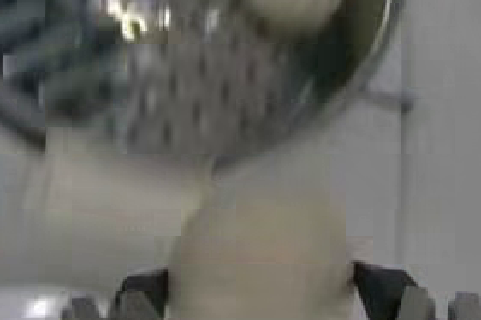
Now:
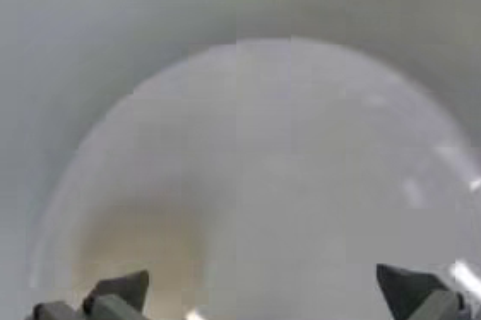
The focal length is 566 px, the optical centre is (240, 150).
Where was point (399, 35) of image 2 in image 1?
[116, 259]
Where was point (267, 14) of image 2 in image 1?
out of view
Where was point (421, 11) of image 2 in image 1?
[135, 236]
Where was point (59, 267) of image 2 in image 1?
out of view
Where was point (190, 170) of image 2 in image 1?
out of view
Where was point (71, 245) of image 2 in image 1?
out of view
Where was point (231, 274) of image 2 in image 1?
out of view
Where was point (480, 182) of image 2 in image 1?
out of view
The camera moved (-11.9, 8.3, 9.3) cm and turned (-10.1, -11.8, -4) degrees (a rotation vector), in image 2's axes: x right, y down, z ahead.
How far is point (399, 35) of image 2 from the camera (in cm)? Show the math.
In image 1: (116, 259)
Lens distortion: small
With the camera's turn undone = (116, 259) rotated by (10.1, 11.8, 4) degrees = (232, 152)
Parallax in x = 232 - 399 = -167 px
Pixels from centre = 232 - 240 = -8 px
Depth = (focal length · move right - pixels from centre · move ahead) / parallax = (566 · (-11.9) - (-8) · 9.3) / (-167) = (-6735.4 - (-74.4)) / (-167) = -6661 / (-167) = 39.9 cm
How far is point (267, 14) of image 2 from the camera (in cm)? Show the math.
In image 1: out of view, so can't triangulate
Depth ≈ 37.6 cm
